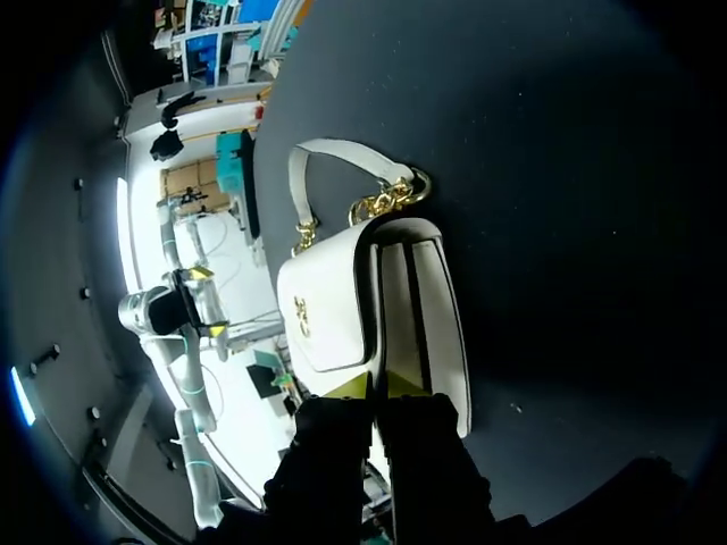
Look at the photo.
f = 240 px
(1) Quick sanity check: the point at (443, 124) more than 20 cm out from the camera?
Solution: No.
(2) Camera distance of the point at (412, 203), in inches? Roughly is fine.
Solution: Approximately 5 in.
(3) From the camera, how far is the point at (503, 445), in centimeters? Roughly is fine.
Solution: Approximately 10 cm.
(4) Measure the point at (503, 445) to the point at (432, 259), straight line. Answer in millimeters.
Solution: Approximately 114 mm.
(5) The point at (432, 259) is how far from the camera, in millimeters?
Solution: Approximately 109 mm.
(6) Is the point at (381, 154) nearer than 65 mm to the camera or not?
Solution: No.
